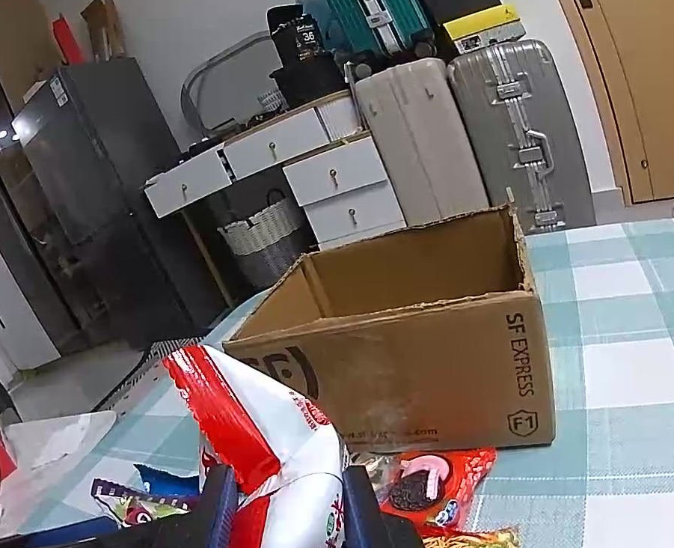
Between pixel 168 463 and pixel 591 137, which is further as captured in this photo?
pixel 591 137

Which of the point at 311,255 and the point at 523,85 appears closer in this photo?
the point at 311,255

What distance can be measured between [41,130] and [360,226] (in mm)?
1598

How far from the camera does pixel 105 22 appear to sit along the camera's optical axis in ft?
6.38

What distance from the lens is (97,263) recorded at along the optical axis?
2117mm

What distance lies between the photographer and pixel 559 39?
1.55 m

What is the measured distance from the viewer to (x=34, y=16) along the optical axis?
79.22 inches

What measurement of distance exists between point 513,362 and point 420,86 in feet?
4.34

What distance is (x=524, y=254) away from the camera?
25.1 centimetres

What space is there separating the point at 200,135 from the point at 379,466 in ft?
7.07

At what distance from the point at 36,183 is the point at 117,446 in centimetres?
232.4

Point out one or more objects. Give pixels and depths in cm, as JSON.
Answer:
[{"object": "red-and-white bag", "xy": [280, 449], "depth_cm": 11.4}, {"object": "box", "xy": [415, 359], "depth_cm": 24.2}]

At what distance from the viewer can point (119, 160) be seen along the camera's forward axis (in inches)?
73.39

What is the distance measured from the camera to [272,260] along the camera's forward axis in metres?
1.87

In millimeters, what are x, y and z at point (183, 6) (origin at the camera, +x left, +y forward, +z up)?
(680, 1887, 1349)

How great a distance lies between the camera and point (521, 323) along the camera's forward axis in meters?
0.21

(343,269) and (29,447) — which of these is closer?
(343,269)

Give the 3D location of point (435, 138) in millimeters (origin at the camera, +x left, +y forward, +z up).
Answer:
(-321, 1431, 445)
